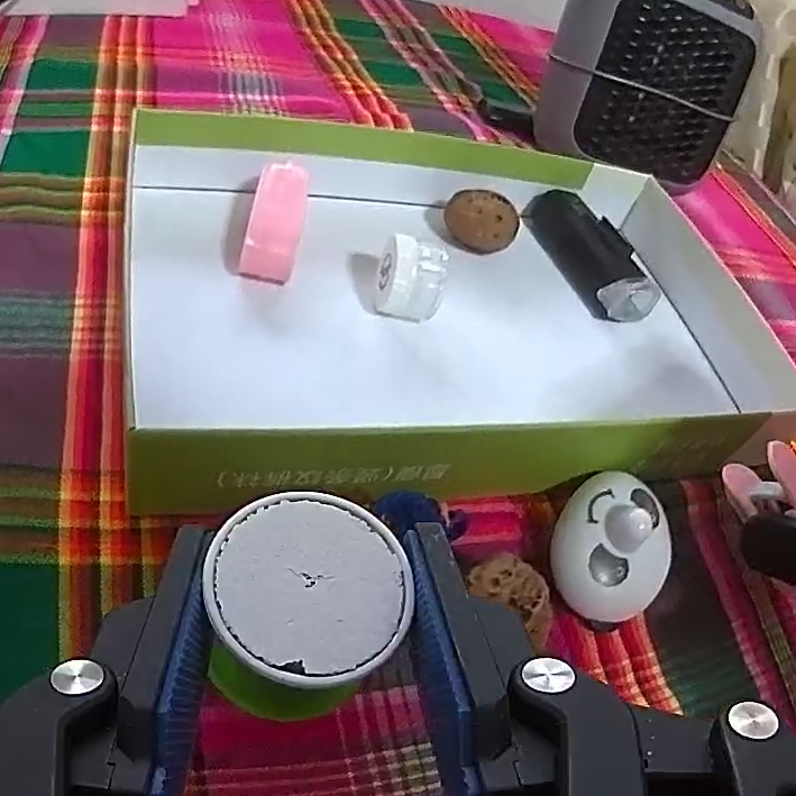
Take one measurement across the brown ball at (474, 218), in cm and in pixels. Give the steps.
Real span ~ 3.1 cm
Endpoints: (442, 208), (516, 233)
Span in pixels = sqrt((516 - 442)**2 + (233 - 208)**2) = 78 px
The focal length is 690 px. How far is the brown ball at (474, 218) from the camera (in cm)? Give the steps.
Distance = focal length * real span / span in pixels = 690 * 3.1 / 78 = 27.4 cm
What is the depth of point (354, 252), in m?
0.26
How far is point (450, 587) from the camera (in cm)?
9.7
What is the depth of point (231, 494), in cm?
16.5
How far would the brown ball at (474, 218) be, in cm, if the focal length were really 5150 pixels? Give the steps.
Distance = focal length * real span / span in pixels = 5150 * 3.1 / 78 = 204.7 cm
